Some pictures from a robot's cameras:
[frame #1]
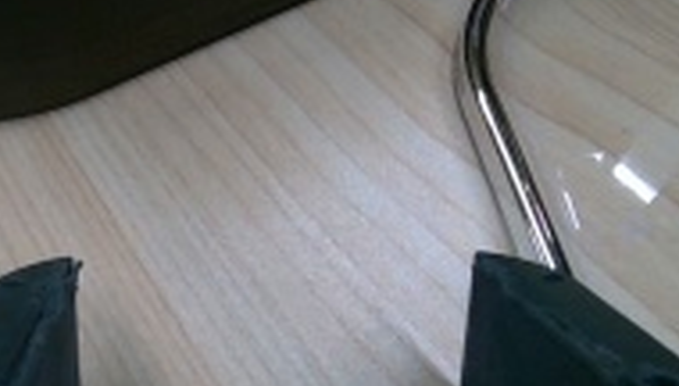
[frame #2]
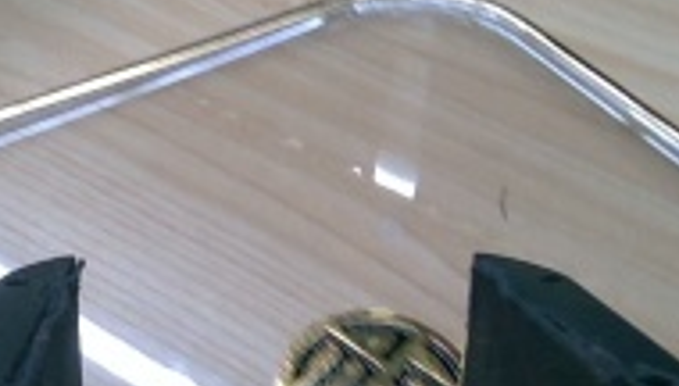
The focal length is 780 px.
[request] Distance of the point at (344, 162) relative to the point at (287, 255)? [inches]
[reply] 1.4 inches
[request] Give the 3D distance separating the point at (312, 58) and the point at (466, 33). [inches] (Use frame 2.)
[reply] 2.0 inches
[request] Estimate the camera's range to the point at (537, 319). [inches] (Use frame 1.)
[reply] 3.1 inches
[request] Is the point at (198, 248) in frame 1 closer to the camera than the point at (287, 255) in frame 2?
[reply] yes
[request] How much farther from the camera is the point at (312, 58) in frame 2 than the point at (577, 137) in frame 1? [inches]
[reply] 3.6 inches
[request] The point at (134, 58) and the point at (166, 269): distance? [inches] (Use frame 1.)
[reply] 1.6 inches
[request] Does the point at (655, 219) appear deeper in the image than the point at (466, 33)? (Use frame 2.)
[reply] no
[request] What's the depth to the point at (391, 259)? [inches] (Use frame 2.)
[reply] 7.2 inches
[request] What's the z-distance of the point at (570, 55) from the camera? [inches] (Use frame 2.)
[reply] 9.9 inches
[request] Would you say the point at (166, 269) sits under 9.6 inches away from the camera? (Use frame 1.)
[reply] yes
